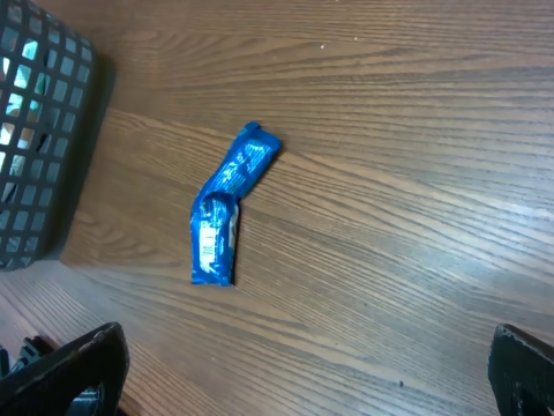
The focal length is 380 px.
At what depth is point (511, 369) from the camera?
0.263 ft

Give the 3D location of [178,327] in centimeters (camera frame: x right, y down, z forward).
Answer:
(-11.7, 14.3, 45.7)

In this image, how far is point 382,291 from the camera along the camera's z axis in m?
0.331

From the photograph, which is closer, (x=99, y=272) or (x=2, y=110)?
(x=2, y=110)

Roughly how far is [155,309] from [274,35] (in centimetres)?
36.3

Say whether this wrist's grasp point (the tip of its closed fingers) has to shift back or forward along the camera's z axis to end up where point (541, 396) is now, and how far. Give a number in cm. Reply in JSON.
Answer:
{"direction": "back", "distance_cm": 2.4}

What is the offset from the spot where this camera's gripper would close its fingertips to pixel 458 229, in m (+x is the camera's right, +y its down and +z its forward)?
(0.146, -0.016, 0.208)

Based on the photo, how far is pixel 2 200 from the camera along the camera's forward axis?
50.5 centimetres

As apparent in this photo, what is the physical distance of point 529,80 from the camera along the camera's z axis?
0.288 metres

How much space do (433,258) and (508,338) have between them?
24.3 centimetres

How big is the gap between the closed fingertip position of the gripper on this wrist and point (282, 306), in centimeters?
29.7

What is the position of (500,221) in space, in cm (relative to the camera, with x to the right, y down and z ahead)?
(18.0, 1.1, 28.7)

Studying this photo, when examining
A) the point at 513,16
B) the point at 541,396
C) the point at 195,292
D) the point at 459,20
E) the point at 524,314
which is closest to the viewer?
the point at 541,396

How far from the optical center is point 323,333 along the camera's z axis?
0.356 m

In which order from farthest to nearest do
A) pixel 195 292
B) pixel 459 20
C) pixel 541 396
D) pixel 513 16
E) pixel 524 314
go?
pixel 195 292, pixel 459 20, pixel 513 16, pixel 524 314, pixel 541 396

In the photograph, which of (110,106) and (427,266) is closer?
(427,266)

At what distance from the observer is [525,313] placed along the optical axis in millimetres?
270

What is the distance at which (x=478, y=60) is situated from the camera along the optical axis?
0.311m

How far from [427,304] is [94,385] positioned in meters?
0.283

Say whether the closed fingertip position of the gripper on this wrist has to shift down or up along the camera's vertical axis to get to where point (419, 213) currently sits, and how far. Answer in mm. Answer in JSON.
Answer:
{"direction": "up", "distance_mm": 30}

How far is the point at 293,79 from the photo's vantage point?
0.413m

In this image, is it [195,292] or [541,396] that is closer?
[541,396]

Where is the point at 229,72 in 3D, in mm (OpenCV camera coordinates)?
(-58, -168, 467)

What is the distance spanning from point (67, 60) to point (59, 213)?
8.55 inches

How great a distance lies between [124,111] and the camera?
1.864 ft

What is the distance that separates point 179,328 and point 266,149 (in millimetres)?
238

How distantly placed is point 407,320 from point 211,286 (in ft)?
0.734
